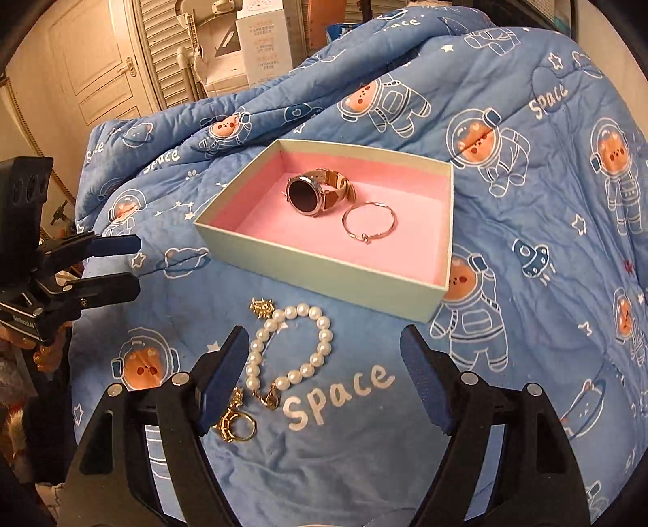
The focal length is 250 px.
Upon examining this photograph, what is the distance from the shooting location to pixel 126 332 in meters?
0.169

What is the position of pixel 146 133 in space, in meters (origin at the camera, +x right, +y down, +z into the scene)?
(-0.270, -0.194, 0.271)

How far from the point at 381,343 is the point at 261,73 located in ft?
1.996

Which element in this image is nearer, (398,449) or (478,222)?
(398,449)

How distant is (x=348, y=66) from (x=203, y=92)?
113.0cm

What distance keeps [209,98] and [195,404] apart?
43.0 cm

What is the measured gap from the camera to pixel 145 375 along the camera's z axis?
147 millimetres

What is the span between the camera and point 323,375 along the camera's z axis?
0.499 feet

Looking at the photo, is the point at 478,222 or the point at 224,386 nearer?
the point at 224,386

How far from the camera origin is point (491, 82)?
166 mm

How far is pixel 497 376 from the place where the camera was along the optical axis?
0.131 meters

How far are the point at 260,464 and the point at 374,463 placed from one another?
0.234ft

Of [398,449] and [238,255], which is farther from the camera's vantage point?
[238,255]

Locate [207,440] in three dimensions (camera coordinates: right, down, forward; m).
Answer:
(-0.078, 0.121, 0.123)

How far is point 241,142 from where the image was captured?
0.321 m

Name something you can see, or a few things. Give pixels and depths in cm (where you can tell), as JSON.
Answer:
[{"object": "white carton", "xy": [263, 41]}, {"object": "panelled door", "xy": [97, 69]}, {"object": "thin gold bangle", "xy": [368, 223]}, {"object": "small gold charm", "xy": [261, 306], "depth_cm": 18.6}, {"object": "gold ring", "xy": [237, 426]}, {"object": "pearl bracelet", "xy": [292, 345]}]

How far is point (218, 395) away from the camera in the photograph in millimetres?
70

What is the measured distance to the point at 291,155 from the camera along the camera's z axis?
0.904ft
